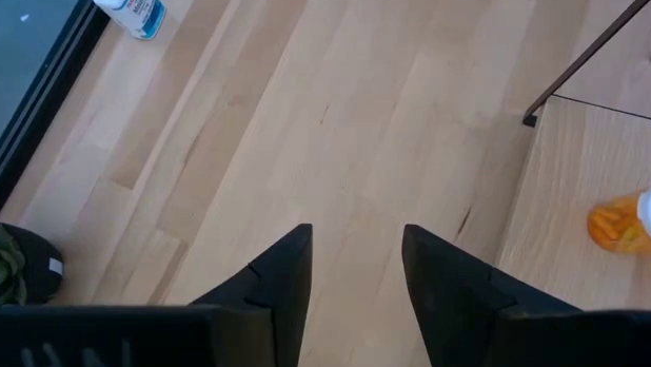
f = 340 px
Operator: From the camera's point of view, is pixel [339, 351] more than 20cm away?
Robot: yep
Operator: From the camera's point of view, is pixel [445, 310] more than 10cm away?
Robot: nope
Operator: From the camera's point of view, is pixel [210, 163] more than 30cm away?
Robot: yep
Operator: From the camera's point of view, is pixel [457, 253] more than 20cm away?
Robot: nope
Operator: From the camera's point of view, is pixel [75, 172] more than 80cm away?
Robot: nope
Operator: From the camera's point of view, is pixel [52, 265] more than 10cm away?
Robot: yep
